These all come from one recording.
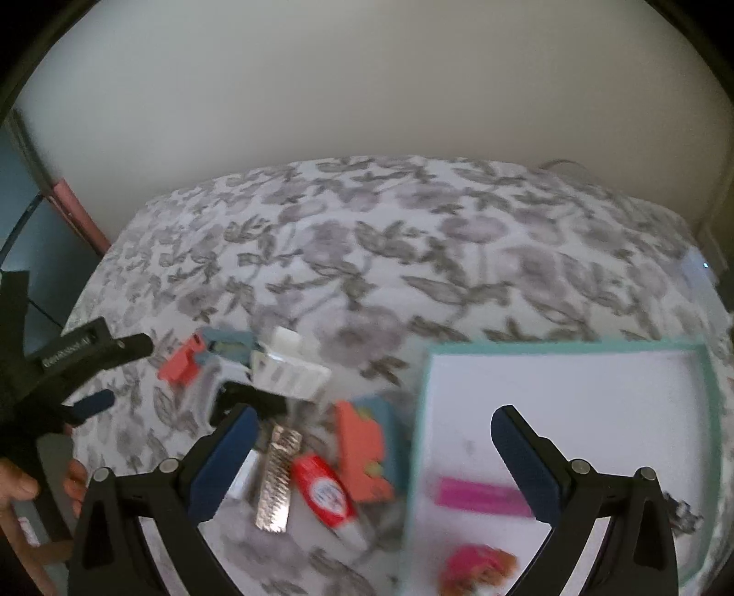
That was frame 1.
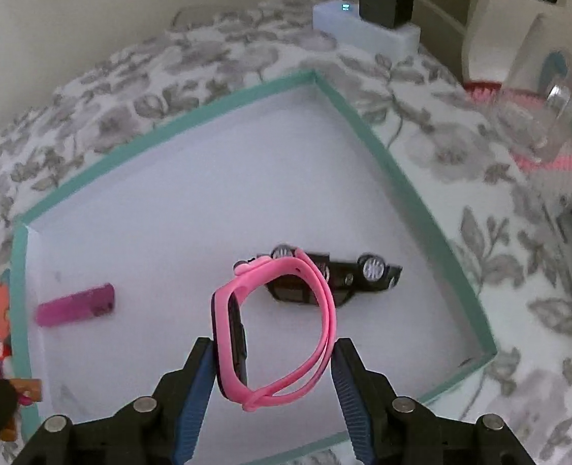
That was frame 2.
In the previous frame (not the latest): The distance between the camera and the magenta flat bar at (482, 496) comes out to 14.4 cm.
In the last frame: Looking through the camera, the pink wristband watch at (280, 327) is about 17.0 cm away.
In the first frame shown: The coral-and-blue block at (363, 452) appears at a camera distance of 16.7 cm.
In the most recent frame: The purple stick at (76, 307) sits 18.2 cm from the camera.
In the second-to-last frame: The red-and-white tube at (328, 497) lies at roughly 15.5 cm from the camera.
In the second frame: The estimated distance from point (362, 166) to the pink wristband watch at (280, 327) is 12.1 cm.
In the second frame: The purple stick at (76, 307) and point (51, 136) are 27.1 cm apart.
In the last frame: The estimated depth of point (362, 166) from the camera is 21.1 cm.
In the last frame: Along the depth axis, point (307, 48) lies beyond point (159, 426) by 22.6 cm.
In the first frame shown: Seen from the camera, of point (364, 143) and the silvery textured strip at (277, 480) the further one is point (364, 143).
